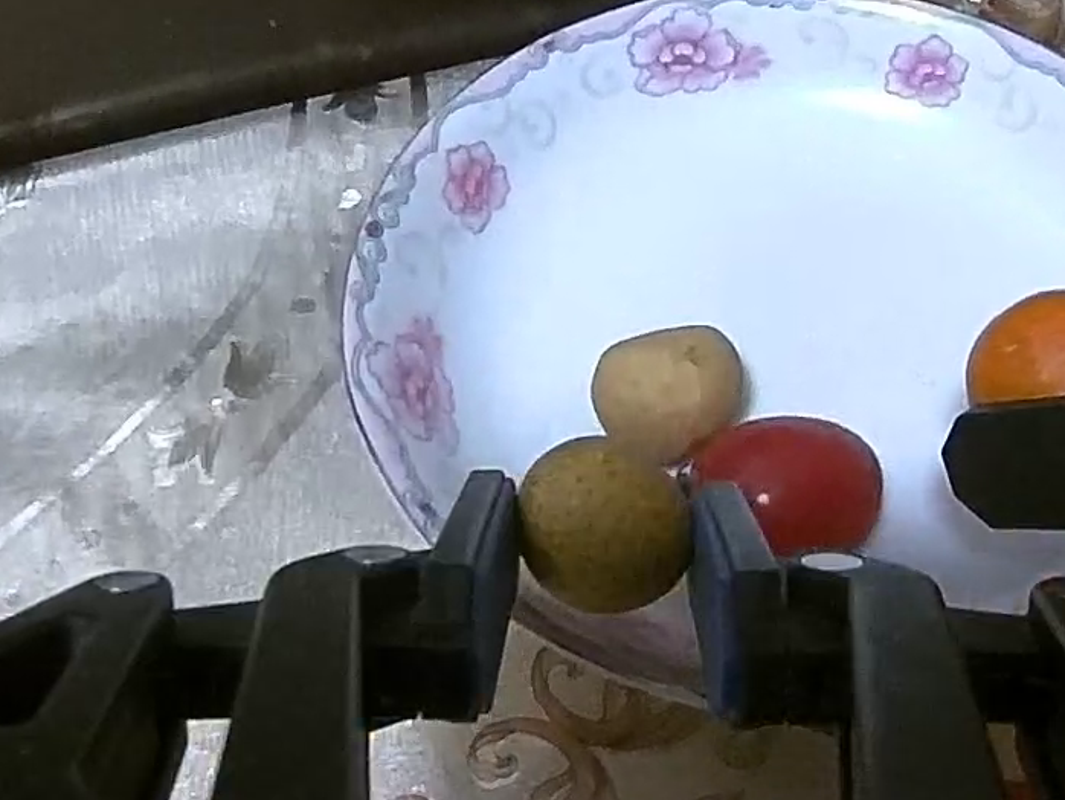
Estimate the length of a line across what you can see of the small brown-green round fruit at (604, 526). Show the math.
Physical size ≈ 2.3 cm
Edge pixels: (601, 439), (609, 615)
Size in pixels = √((609 - 601)² + (615 - 439)²) = 176 px
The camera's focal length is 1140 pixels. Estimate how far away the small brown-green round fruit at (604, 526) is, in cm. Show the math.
Distance from the camera = focal length · physical size / size in pixels = 1140 · 2.3 / 176 = 14.9 cm
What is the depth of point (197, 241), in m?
0.259
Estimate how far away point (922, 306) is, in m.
0.237
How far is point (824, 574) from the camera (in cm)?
10.8
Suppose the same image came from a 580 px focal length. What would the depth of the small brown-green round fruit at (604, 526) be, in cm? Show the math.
Distance from the camera = focal length · physical size / size in pixels = 580 · 2.3 / 176 = 7.6 cm
